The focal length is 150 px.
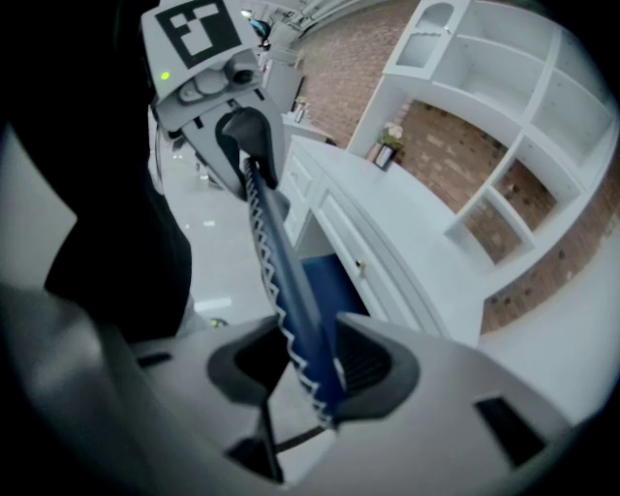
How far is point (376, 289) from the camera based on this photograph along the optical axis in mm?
327

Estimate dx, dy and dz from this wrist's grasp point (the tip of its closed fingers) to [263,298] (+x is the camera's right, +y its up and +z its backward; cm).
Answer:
(-32.3, -28.9, -72.8)

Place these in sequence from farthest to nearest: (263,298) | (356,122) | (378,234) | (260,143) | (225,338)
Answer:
(356,122), (263,298), (378,234), (260,143), (225,338)

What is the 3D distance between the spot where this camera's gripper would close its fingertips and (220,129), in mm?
193

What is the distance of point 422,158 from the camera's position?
68.1cm

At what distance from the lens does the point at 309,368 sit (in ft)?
0.220

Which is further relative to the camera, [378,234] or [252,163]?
[378,234]

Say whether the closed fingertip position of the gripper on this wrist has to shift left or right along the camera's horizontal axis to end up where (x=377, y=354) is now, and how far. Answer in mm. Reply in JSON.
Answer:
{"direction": "right", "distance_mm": 36}

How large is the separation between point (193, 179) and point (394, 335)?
199.4cm

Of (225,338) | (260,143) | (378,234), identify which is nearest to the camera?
(225,338)

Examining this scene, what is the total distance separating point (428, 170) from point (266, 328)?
103.2 cm

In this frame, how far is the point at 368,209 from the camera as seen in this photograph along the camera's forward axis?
13.71 inches

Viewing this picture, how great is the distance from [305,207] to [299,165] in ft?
0.691

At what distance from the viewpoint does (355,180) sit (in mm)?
472

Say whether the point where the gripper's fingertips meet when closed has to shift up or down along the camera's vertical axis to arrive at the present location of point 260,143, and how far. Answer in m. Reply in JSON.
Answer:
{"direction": "up", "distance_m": 0.174}

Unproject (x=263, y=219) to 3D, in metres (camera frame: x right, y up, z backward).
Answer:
(-0.044, 0.021, -0.118)

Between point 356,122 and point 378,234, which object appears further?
point 356,122

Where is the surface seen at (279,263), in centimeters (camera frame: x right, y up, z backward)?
(-2.6, -1.3, -9.9)

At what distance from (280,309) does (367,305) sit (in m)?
0.328

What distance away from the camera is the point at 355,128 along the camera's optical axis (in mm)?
1072

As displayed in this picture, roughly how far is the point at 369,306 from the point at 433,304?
16.2cm

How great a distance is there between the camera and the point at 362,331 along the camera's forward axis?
73 mm

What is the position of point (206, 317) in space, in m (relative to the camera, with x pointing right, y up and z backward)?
(-0.609, -0.410, -0.640)

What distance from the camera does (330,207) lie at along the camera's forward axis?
45.5 cm

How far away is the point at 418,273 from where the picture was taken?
0.251 meters

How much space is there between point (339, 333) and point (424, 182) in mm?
980

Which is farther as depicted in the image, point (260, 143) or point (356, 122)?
point (356, 122)
